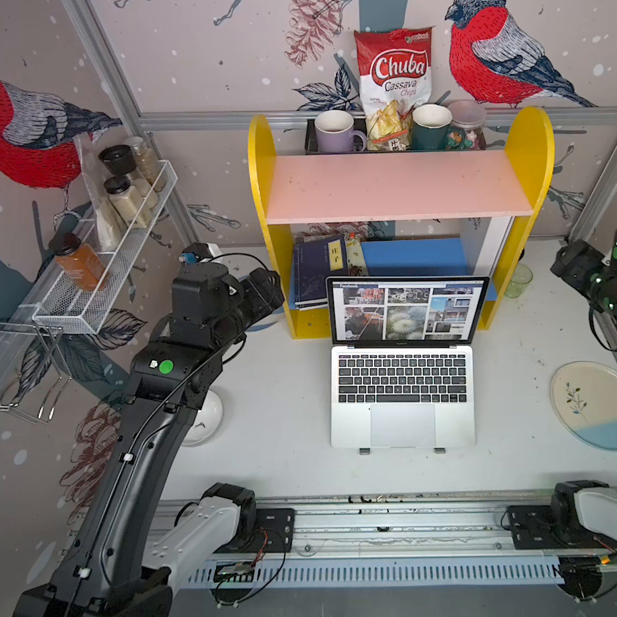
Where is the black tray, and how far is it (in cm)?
(368, 150), 88.6 cm
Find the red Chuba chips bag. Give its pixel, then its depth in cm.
(393, 65), 79.3 cm
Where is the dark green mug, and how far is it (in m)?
(432, 120), 0.859 m
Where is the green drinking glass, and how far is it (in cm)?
(514, 289), 108.2 cm
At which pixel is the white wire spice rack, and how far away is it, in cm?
(74, 299), 71.1 cm
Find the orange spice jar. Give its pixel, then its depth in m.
(76, 259), 0.664 m
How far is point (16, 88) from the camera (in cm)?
65.7
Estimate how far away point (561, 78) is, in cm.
91.2
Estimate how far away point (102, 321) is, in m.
0.676
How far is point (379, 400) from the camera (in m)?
0.842
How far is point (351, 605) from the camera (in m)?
0.686
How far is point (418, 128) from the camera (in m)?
0.814
